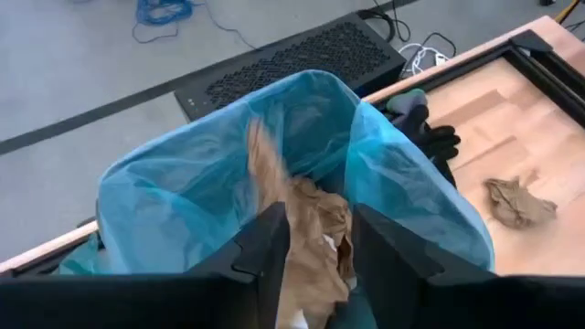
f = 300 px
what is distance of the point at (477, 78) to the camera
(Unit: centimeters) The point at (477, 78) sits about 56.3 centimeters away.
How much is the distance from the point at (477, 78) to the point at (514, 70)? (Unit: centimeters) About 8.5 centimeters apart.
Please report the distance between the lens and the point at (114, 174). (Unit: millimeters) 181 millimeters.
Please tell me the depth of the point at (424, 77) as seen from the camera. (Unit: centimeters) Roughly 53.7 centimeters from the viewpoint.
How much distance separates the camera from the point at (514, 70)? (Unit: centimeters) I'd estimate 57.7 centimeters.
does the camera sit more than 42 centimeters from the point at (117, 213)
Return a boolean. False
